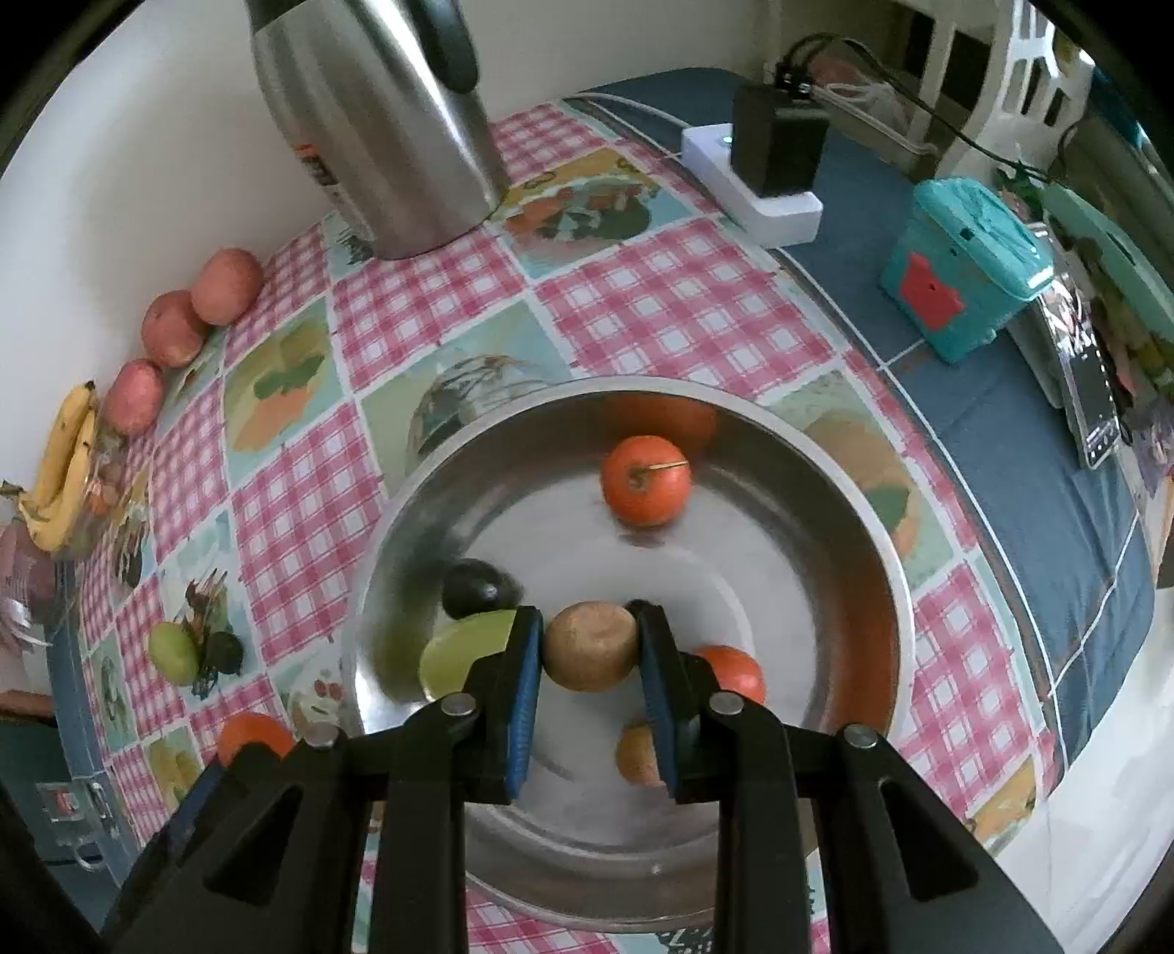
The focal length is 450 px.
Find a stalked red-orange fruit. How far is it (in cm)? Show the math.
Location: (646, 481)
Edge pixels: (639, 435), (654, 528)
Size in the image = sqrt((654 - 639)^2 + (528 - 435)^2) = 94 px
Real size ≈ 3.7 cm
Depth = focal length * real size / size in the image = 450 * 3.7 / 94 = 17.7 cm
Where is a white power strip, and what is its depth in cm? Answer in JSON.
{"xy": [783, 220], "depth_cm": 20.2}
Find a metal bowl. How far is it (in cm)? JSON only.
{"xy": [874, 588], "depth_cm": 14.6}
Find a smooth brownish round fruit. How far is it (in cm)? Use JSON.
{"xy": [591, 646], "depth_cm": 10.1}
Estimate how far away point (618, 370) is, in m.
0.213
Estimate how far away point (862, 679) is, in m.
0.145
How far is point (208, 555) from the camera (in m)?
0.231
